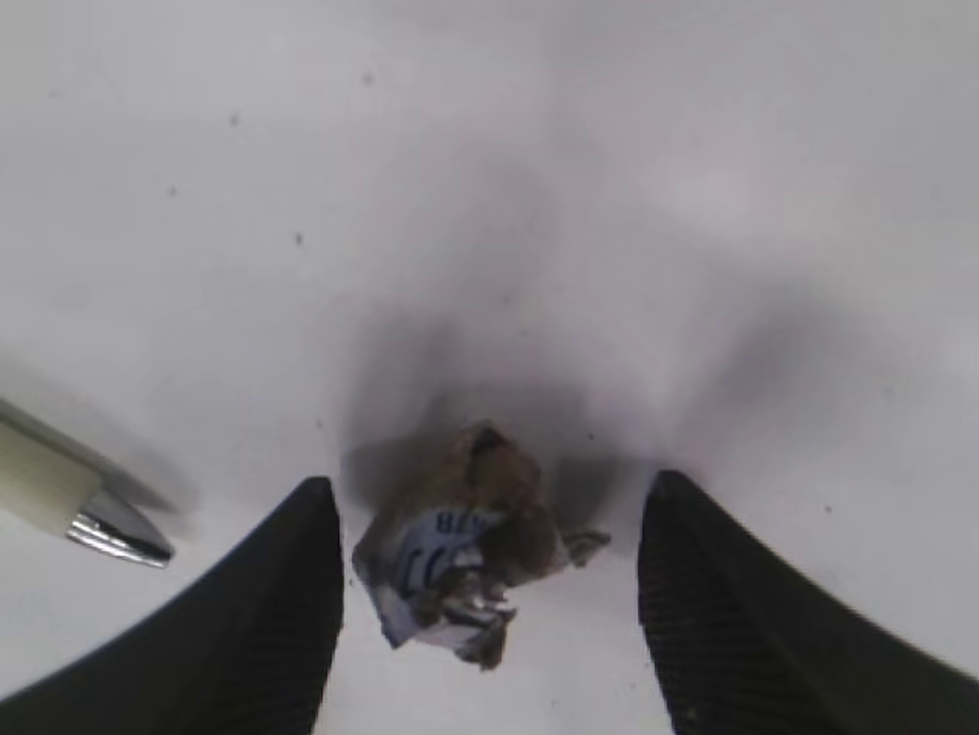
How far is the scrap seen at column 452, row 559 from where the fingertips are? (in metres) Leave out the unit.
0.020
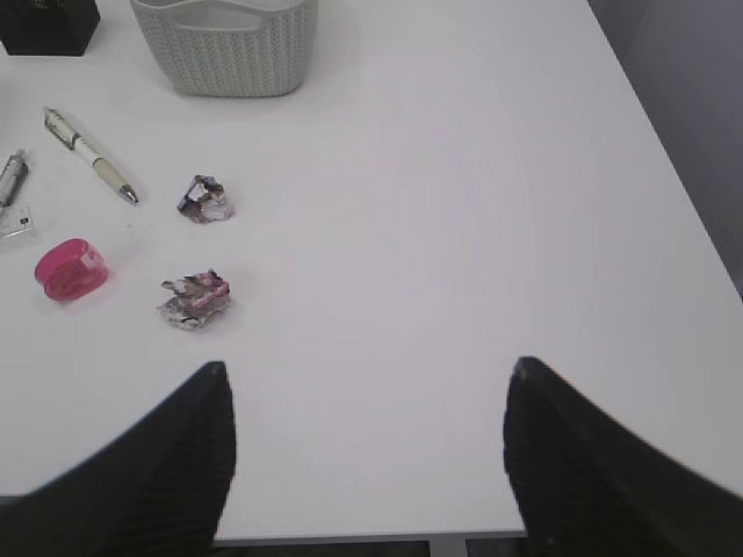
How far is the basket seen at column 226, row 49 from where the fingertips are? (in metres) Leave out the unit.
0.421
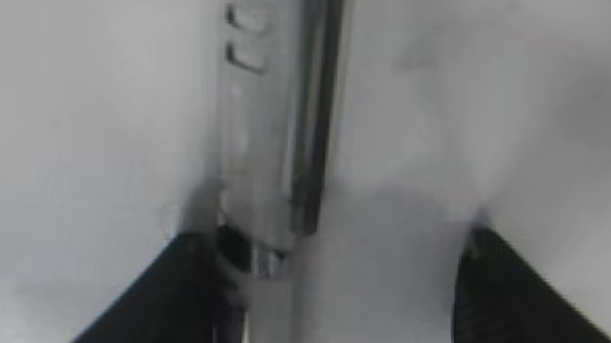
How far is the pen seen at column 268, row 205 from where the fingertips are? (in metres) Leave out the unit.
0.021
